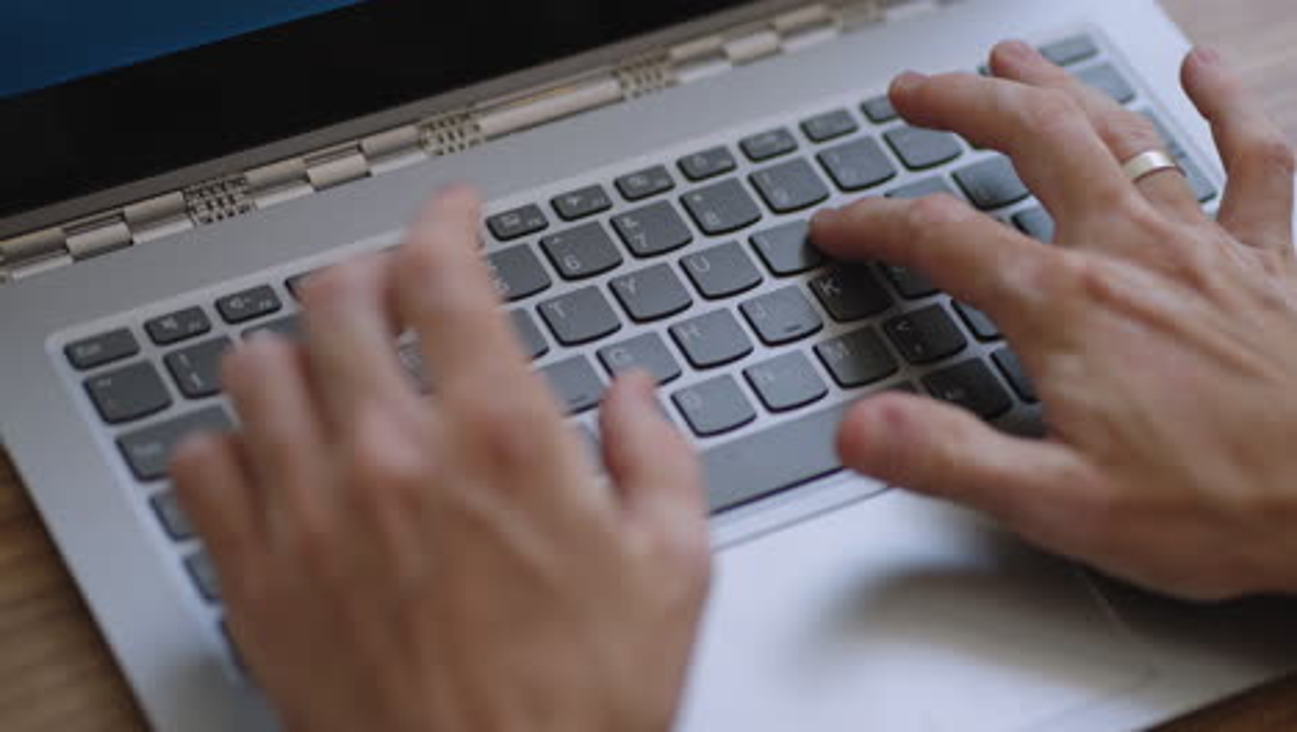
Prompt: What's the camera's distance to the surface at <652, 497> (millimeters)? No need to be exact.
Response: 525 mm

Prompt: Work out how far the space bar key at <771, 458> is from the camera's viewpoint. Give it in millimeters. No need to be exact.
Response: 587 mm

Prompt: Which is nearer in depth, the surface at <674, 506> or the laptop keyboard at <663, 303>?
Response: the surface at <674, 506>

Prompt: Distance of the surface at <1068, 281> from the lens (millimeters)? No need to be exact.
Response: 582 mm

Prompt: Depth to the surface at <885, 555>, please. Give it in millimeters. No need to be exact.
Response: 575 mm

